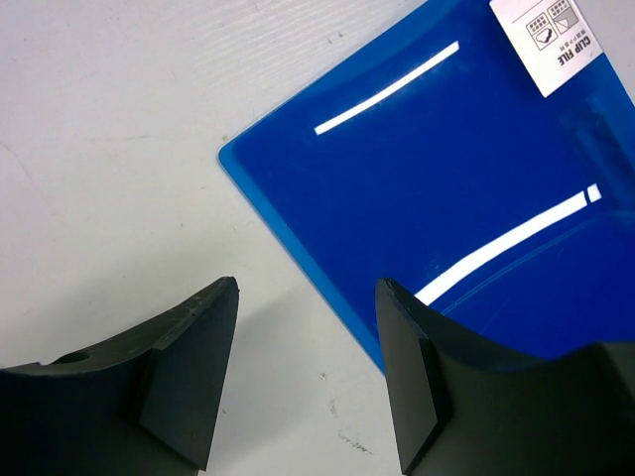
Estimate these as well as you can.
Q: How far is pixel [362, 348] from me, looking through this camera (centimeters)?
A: Roughly 23.9 centimeters
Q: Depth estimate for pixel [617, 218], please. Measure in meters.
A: Roughly 0.275 meters
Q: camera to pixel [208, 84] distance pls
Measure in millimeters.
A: Roughly 215 millimeters
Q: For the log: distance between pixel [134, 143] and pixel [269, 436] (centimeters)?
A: Roughly 18.4 centimeters
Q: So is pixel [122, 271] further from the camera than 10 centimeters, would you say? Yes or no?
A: Yes
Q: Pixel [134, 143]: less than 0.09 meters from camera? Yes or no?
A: No
